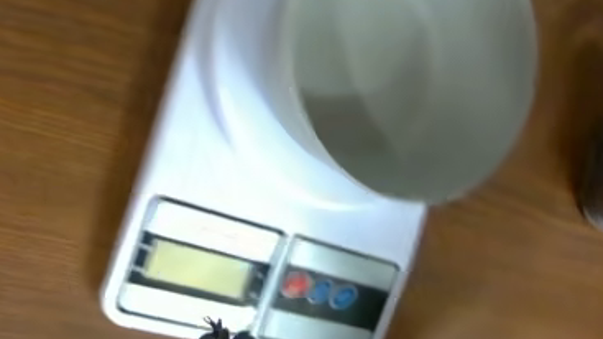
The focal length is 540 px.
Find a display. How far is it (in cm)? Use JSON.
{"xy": [188, 265], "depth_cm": 24.7}
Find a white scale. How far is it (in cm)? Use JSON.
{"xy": [263, 247], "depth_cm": 25.8}
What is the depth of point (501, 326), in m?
0.350
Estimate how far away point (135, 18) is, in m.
0.251
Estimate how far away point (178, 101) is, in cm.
23.6
